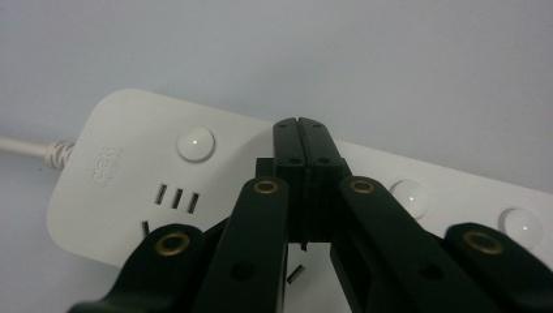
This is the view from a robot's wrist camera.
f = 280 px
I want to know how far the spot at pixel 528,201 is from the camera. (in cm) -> Its depth is about 11.0 cm.
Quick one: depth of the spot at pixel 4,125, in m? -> Looks like 0.148 m.
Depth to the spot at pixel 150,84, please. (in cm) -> That's 15.6 cm.
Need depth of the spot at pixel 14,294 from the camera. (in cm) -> Roughly 12.5 cm from the viewpoint.
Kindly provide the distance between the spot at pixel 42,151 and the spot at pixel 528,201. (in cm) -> roughly 20.1 cm
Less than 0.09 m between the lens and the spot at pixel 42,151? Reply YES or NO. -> NO
